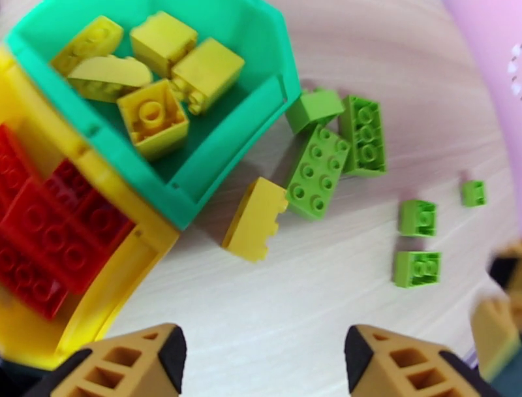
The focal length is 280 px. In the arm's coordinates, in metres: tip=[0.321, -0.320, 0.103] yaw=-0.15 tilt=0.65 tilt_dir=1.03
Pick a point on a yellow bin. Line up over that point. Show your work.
Yellow bin: pixel (110, 275)
Going straight down, the gripper lands at: (226, 290)
Error right in the image ≈ -0.070 m
Error up in the image ≈ 0.015 m
Image right, in the arm's axes = (cos(yaw), sin(yaw)) = (cos(-0.15), sin(-0.15)) = (0.989, -0.149)
Image up, in the arm's axes = (-sin(yaw), cos(yaw)) = (0.149, 0.989)
Move = error right × image right + error up × image up = -0.070 × (0.989, -0.149) + 0.015 × (0.149, 0.989) = (-0.067, 0.025) m
Target = tip + move = (0.321, -0.320) + (-0.067, 0.025) = (0.254, -0.295) m
Distance to move = √((-0.067)² + 0.025²) = 0.072 m
Lined up already (within 0.02 m)? 0.072 ≥ 0.02, so no
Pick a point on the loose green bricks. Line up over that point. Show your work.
Loose green bricks: pixel (316, 171)
Going straight down, the gripper lands at: (226, 290)
Error right in the image ≈ 0.058 m
Error up in the image ≈ 0.083 m
Image right, in the arm's axes = (cos(yaw), sin(yaw)) = (cos(-0.15), sin(-0.15)) = (0.989, -0.149)
Image up, in the arm's axes = (-sin(yaw), cos(yaw)) = (0.149, 0.989)
Move = error right × image right + error up × image up = 0.058 × (0.989, -0.149) + 0.083 × (0.149, 0.989) = (0.070, 0.073) m
Target = tip + move = (0.321, -0.320) + (0.070, 0.073) = (0.391, -0.247) m
Distance to move = √(0.070² + 0.073²) = 0.101 m
Lined up already (within 0.02 m)? 0.101 ≥ 0.02, so no
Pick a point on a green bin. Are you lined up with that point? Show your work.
Green bin: pixel (222, 154)
Going straight down, the gripper lands at: (226, 290)
Error right in the image ≈ -0.010 m
Error up in the image ≈ 0.082 m
Image right, in the arm's axes = (cos(yaw), sin(yaw)) = (cos(-0.15), sin(-0.15)) = (0.989, -0.149)
Image up, in the arm's axes = (-sin(yaw), cos(yaw)) = (0.149, 0.989)
Move = error right × image right + error up × image up = -0.010 × (0.989, -0.149) + 0.082 × (0.149, 0.989) = (0.002, 0.083) m
Target = tip + move = (0.321, -0.320) + (0.002, 0.083) = (0.323, -0.237) m
Distance to move = √(0.002² + 0.083²) = 0.083 m
Lined up (within 0.02 m)? 0.083 ≥ 0.02, so no
